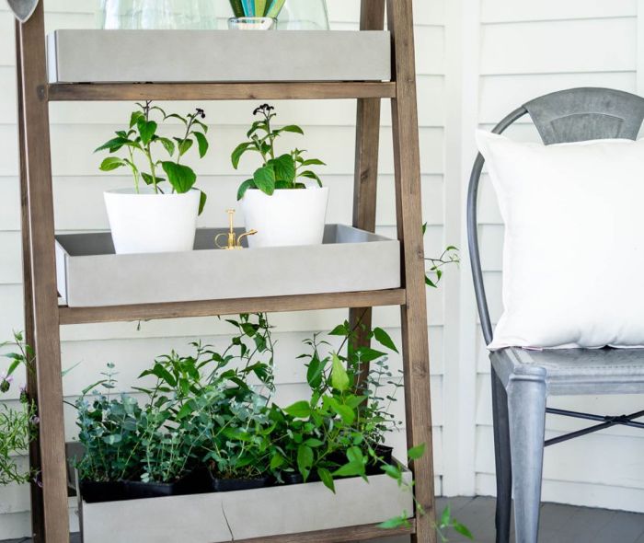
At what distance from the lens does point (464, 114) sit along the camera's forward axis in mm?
2340

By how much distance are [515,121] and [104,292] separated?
1.23m

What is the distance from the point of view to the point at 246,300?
1709 mm

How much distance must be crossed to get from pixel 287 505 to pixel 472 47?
130 centimetres

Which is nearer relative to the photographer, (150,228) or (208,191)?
(150,228)

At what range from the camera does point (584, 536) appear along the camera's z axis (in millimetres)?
2189

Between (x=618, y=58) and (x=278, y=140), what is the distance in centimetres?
92

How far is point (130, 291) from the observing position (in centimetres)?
164

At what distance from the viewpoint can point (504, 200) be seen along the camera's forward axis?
72.9 inches

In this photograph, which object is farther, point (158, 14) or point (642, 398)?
point (642, 398)

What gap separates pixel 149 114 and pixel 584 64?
1146mm

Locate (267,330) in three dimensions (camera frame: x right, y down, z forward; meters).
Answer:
(-0.14, 0.15, 2.16)

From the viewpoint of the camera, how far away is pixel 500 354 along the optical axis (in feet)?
5.98

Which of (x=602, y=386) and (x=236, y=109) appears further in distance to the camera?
(x=236, y=109)

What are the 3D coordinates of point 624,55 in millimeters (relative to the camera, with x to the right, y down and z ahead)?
(788, -563, 2240)

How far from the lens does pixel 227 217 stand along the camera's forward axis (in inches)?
89.2

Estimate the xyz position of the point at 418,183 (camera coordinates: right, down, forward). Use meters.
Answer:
(0.20, -0.18, 1.78)

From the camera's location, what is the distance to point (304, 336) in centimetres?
234

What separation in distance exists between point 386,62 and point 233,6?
1.19 feet

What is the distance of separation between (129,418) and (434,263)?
3.19 ft

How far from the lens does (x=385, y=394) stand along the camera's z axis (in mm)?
2393
